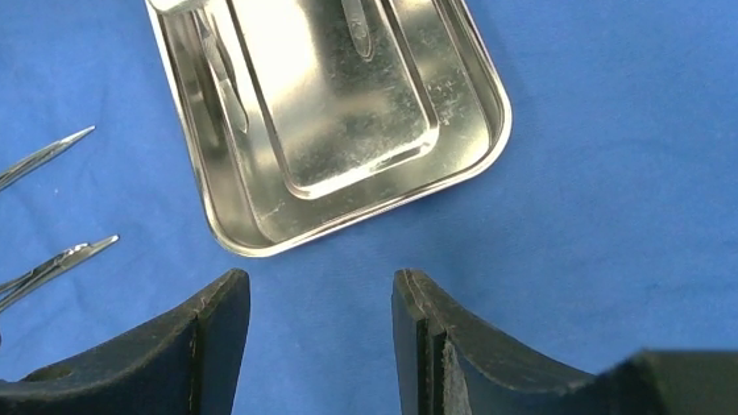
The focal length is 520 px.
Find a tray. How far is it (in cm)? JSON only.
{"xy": [318, 132], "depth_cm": 30.4}
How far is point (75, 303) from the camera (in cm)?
33.3
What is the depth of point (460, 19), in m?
0.249
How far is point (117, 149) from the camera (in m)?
0.338
